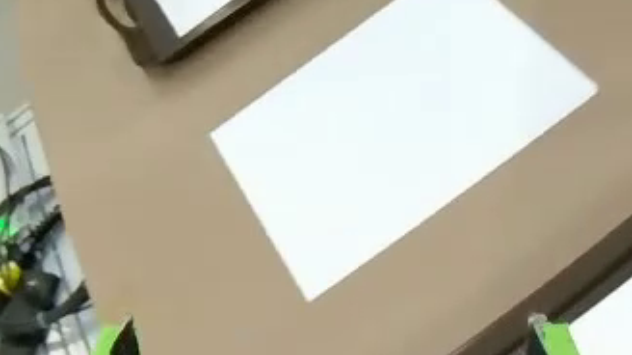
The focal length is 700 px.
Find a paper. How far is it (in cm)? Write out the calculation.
Pixel: (440, 87)
Edges: (259, 219), (525, 26)
Apparent span = sqrt((525 - 259)**2 + (219 - 26)**2) = 329 px
Physical span ~ 29.5 cm
Distance = focal length * physical span / apparent span = 700 * 29.5 / 329 = 62.8 cm
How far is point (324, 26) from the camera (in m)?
0.692
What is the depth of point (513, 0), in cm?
62.6
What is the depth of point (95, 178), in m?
0.699
